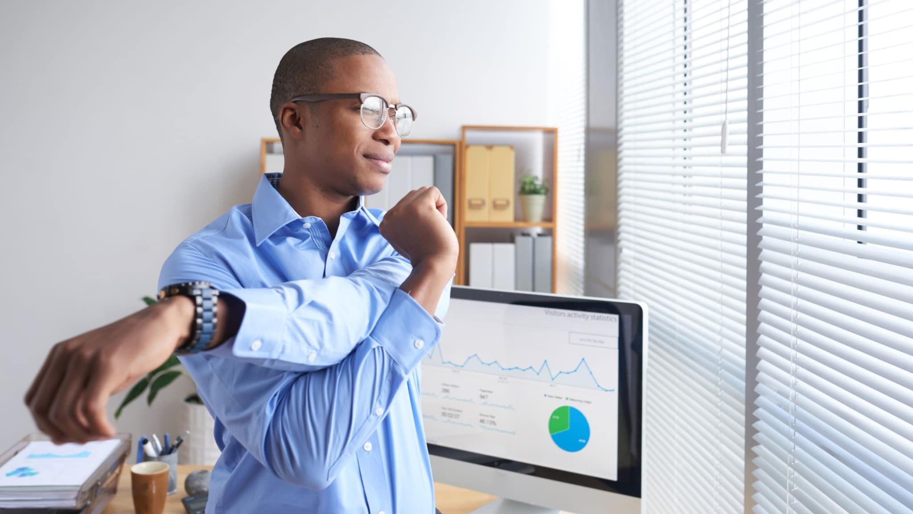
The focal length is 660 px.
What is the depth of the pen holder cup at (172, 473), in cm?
166.8
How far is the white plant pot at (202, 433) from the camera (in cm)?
307.6
